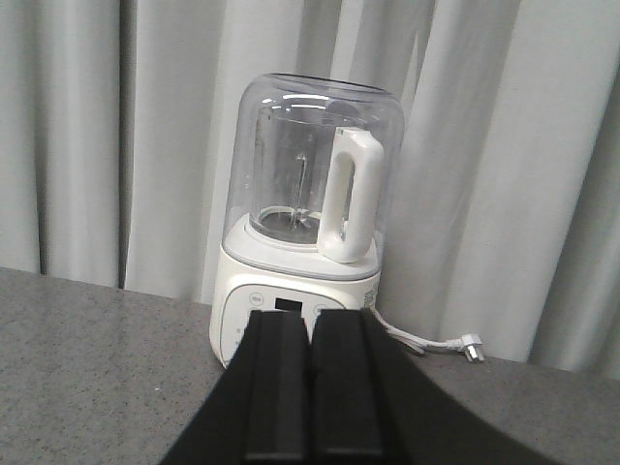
Question: Estimate the camera's range to the spot at pixel (466, 31). Answer in centimeters.
Answer: 61.5 centimetres.

Question: Estimate the camera's range to the spot at pixel (580, 236). Answer in centimeters.
Answer: 68.5 centimetres.

Question: Estimate the camera's range to the spot at pixel (340, 123). Answer in centimeters.
Answer: 52.7 centimetres.

Question: Estimate the camera's range to the spot at pixel (442, 416). Answer in centimeters.
Answer: 7.3 centimetres.

Question: Estimate the camera's range to the spot at pixel (247, 72). Answer in centimeters.
Answer: 64.1 centimetres.

Question: Estimate the camera's range to the spot at pixel (368, 376). Answer in centimeters.
Answer: 8.7 centimetres.

Question: How far off is the spot at pixel (318, 202) from whoever took this picture? Answer in centimeters.
Answer: 58.2 centimetres.

